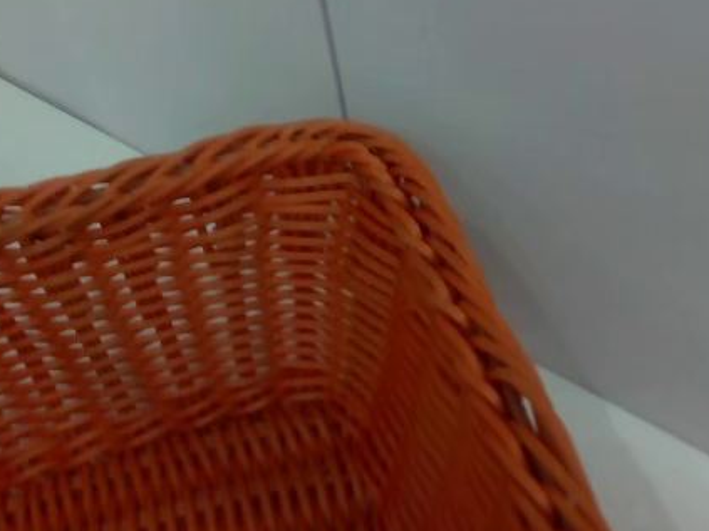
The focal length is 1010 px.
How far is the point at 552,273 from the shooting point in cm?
32.0

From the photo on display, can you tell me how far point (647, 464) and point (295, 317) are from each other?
125 mm

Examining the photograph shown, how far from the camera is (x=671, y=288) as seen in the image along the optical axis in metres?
0.289

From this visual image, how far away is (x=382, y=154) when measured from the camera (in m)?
0.305

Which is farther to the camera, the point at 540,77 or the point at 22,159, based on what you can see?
the point at 22,159

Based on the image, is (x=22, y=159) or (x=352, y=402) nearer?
(x=352, y=402)

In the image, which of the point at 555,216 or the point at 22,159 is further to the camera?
the point at 22,159

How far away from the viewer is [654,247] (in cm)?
28.1

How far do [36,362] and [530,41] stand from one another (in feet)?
0.628

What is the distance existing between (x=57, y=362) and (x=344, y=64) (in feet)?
0.451

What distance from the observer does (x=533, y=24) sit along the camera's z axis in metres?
0.255

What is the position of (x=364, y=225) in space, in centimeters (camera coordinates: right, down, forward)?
(0.3, -1.2, 31.2)

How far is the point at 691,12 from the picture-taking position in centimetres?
22.3

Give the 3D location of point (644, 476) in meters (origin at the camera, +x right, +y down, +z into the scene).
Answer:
(0.094, 0.068, 0.337)

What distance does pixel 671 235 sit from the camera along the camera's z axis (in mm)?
274

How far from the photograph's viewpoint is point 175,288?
1.083 feet

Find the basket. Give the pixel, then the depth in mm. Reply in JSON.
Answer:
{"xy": [181, 402], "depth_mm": 359}

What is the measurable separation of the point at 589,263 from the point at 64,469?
195mm
